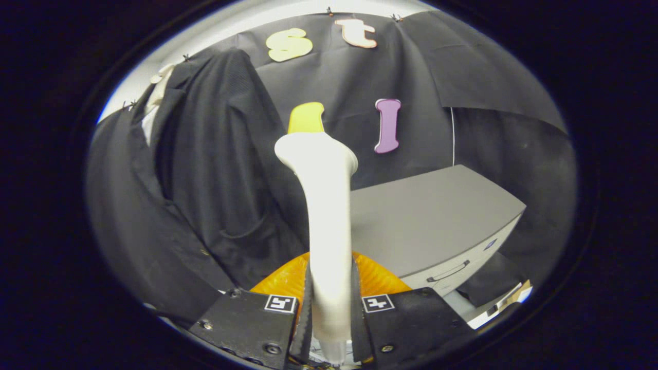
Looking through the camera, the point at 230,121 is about 18.9 centimeters away.
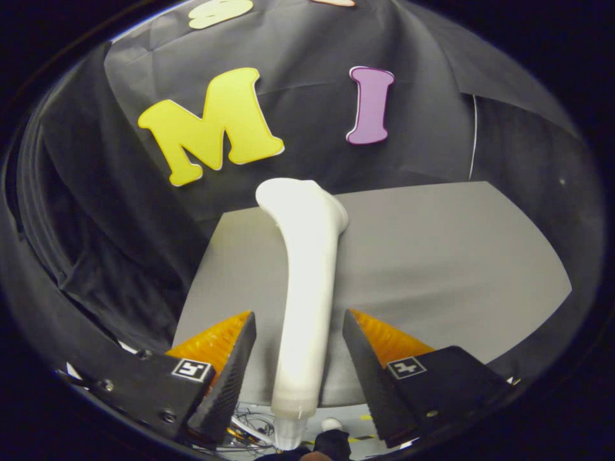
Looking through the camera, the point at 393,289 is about 17.1 centimeters away.
